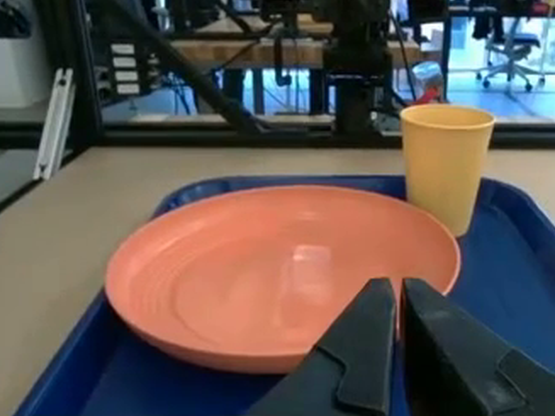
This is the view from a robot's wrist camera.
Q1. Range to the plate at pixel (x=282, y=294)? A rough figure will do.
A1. 0.43 metres from the camera.

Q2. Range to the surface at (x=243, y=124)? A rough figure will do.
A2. 0.78 metres from the camera.

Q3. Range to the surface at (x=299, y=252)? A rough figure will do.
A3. 0.48 metres from the camera.

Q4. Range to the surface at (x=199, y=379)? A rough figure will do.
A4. 0.35 metres from the camera.

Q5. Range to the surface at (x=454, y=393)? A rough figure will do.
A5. 0.06 metres from the camera.

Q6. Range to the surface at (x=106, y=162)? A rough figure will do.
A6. 0.76 metres from the camera.

